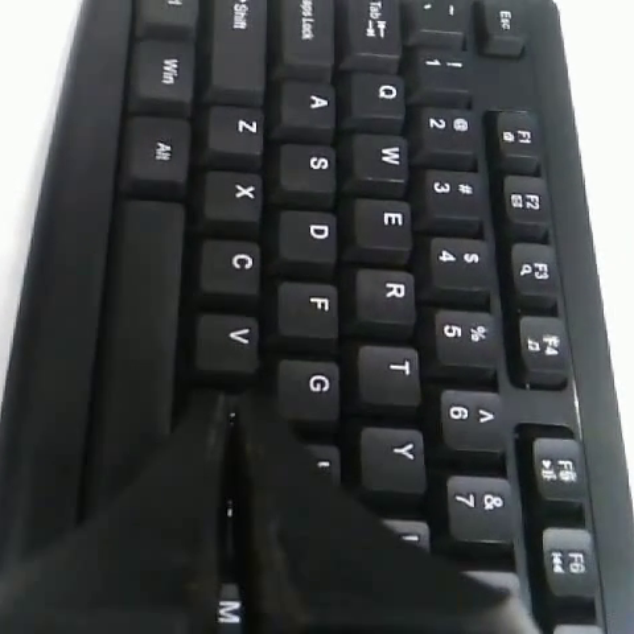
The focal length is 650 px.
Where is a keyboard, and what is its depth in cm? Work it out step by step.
Location: (317, 173)
Edges: (28, 268), (602, 321)
Apparent size = √((602 − 28)² + (321 − 268)²) = 576 px
Actual size ≈ 14.4 cm
Distance from the camera = focal length × actual size / apparent size = 650 × 14.4 / 576 = 16.2 cm
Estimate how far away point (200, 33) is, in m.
0.181
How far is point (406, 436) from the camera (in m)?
0.147
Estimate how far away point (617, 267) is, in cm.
19.1
